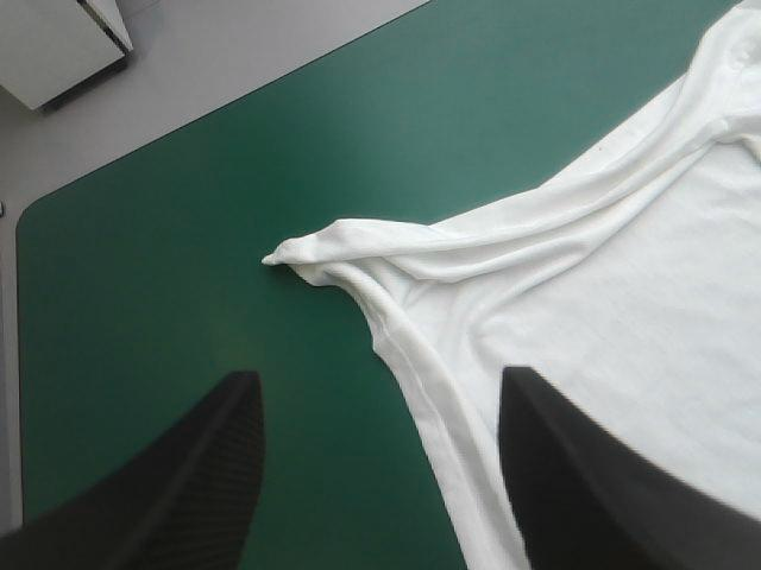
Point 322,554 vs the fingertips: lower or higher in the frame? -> Lower.
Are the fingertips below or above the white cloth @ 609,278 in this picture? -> Below.
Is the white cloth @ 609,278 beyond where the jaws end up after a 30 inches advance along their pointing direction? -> No.
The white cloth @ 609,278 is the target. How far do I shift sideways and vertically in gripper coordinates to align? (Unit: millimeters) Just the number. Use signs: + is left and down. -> [-175, 99]
